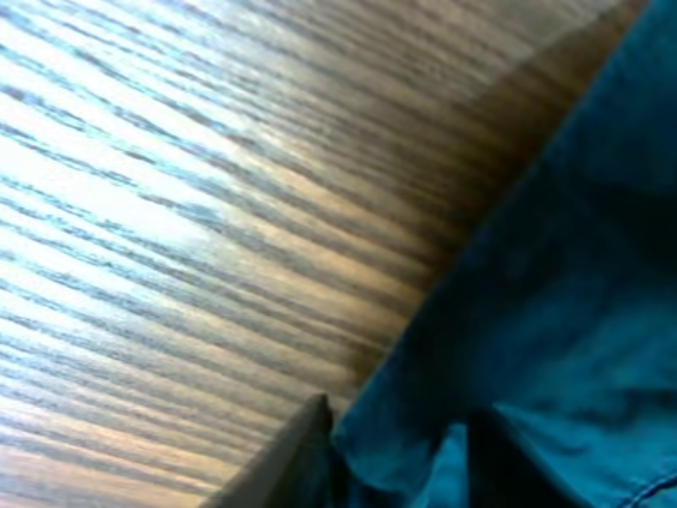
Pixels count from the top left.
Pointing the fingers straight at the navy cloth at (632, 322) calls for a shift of 5.1 centimetres to the right and 1.6 centimetres up.
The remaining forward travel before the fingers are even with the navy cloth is 1.2 centimetres.
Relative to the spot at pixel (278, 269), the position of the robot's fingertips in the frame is lower.
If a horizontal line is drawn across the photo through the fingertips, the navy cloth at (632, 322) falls above it.
